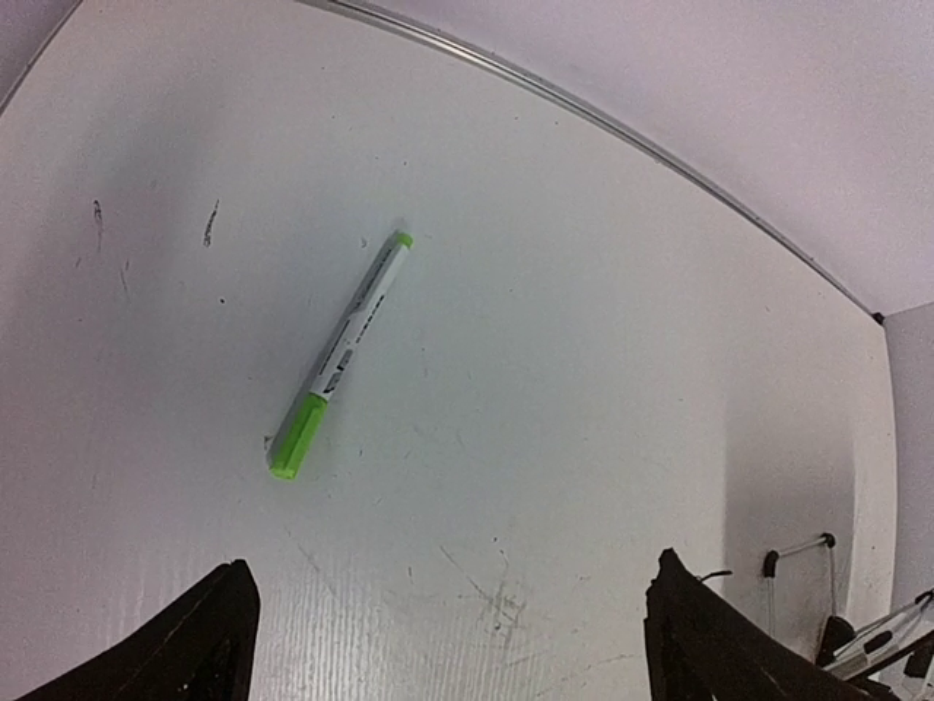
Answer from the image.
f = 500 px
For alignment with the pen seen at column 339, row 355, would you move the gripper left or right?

left

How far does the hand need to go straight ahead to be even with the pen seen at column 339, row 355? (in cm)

14.7

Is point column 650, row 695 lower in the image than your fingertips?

yes

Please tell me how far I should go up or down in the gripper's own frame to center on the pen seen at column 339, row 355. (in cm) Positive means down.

2.0

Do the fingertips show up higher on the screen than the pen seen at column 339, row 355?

no

